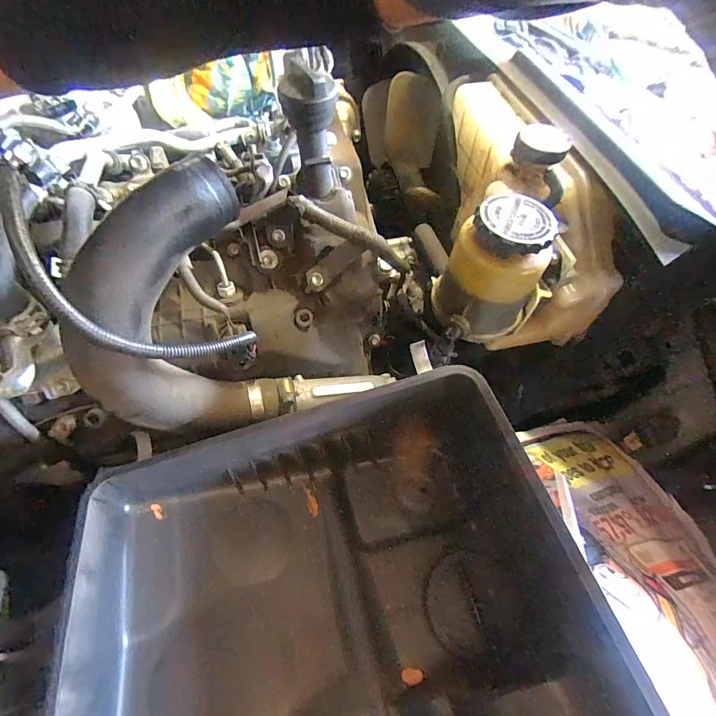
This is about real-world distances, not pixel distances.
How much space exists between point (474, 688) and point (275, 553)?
0.174m

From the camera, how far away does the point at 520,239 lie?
308 millimetres

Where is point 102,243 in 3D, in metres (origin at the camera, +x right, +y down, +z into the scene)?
(-0.162, -0.073, 0.250)

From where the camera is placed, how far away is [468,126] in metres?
0.461

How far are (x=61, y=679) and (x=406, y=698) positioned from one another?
0.217 meters

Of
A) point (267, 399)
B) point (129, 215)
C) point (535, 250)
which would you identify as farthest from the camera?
point (267, 399)

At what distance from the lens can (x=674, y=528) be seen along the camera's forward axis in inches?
16.54

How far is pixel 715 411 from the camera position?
45.0cm

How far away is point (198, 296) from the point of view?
386mm

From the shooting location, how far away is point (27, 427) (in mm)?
375

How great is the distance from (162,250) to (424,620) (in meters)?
0.339

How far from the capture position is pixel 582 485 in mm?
397

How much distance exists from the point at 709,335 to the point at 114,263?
615mm

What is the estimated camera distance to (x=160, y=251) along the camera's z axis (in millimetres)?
267

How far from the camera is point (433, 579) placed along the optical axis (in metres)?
0.332

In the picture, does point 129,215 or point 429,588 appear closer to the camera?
point 129,215

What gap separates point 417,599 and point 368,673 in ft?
0.206

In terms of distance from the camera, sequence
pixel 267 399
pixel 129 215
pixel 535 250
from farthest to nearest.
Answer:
pixel 267 399 > pixel 535 250 > pixel 129 215

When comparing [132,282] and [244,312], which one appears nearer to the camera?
[132,282]

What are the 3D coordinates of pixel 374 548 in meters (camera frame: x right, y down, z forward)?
(0.015, 0.168, 0.349)

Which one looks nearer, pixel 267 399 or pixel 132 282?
pixel 132 282

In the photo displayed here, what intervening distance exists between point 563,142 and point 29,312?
0.462 meters

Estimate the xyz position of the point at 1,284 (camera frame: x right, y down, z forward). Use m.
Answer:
(-0.232, -0.047, 0.256)
